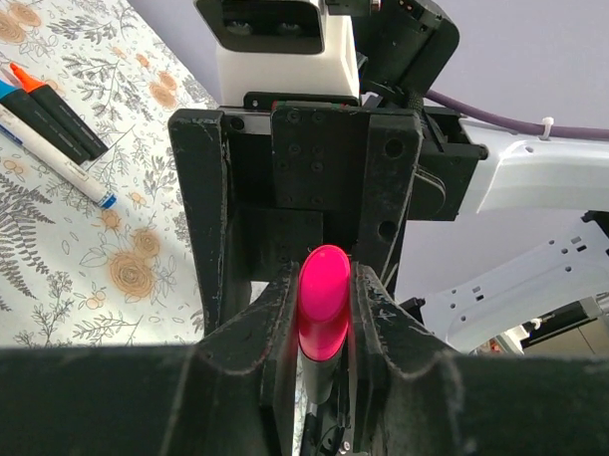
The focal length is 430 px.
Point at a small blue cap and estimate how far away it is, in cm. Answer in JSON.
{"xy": [2, 88], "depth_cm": 34.2}
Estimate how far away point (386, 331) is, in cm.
8.7
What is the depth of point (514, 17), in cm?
59.5
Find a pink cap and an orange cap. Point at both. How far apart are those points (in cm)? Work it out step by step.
Pink cap: at (325, 271), depth ≈ 12.8 cm
Orange cap: at (32, 83), depth ≈ 36.9 cm
Gap across the image ≈ 29.4 cm
Depth gap = 36.9 − 12.8 = 24.1 cm
Straight-line distance = √(gap across the image² + depth gap²) = √(29.4² + 24.1²) = 38.0 cm
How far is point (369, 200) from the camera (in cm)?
17.0
